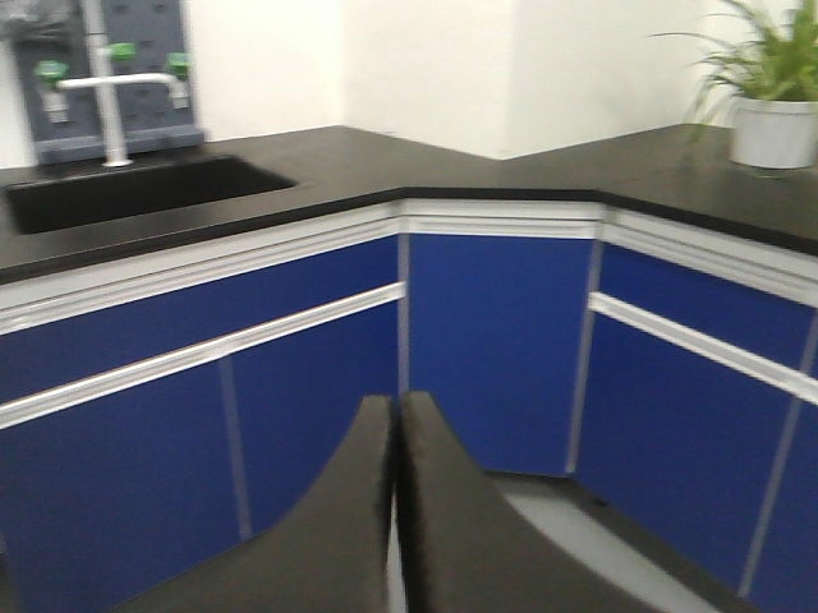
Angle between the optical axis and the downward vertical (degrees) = 64
